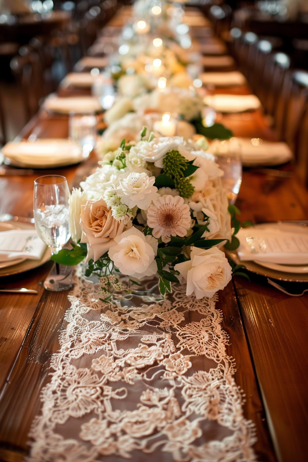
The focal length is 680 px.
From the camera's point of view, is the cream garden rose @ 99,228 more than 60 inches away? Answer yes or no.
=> no
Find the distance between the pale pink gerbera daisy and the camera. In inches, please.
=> 42.0 inches
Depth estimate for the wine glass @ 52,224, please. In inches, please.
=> 45.1 inches
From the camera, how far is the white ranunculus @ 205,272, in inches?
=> 40.7 inches
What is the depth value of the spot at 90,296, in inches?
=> 45.9 inches
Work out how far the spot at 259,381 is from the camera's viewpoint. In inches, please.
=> 39.0 inches
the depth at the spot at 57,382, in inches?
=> 38.8 inches
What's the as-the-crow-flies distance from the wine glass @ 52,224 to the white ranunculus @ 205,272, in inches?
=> 11.1 inches
